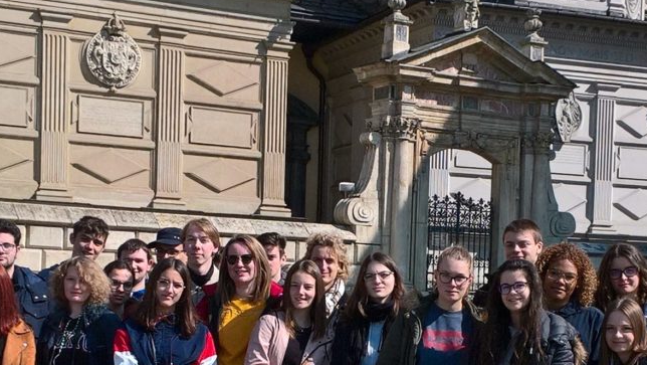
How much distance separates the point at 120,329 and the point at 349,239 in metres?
11.3

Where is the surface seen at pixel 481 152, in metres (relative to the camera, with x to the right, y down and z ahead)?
(2.41, -0.46, 19.76)

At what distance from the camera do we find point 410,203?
19.0m

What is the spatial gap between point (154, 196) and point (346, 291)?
14.4 meters

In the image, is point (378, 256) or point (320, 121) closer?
point (378, 256)

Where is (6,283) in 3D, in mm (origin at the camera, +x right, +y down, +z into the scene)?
(-1732, 550, 7189)

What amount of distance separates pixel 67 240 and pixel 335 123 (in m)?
11.2

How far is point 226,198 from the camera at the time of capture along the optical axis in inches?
906

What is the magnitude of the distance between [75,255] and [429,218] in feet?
38.3

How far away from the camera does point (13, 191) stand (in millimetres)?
21303

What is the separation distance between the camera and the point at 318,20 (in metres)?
26.3

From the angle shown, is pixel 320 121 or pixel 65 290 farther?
pixel 320 121

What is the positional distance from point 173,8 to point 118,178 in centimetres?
309

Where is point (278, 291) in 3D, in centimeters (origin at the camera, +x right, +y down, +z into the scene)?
(-27, 66, 792)

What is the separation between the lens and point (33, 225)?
16887 mm

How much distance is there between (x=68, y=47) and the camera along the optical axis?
2171 cm

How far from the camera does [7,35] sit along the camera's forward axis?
21321mm

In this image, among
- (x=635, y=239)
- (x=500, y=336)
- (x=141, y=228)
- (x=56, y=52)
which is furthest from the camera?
(x=635, y=239)

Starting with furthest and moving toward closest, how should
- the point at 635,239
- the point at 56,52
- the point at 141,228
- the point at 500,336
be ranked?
1. the point at 635,239
2. the point at 56,52
3. the point at 141,228
4. the point at 500,336

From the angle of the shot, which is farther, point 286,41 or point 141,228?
point 286,41

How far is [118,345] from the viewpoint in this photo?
23.6ft

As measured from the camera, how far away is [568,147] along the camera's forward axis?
86.3ft

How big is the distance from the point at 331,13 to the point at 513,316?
20.7 m
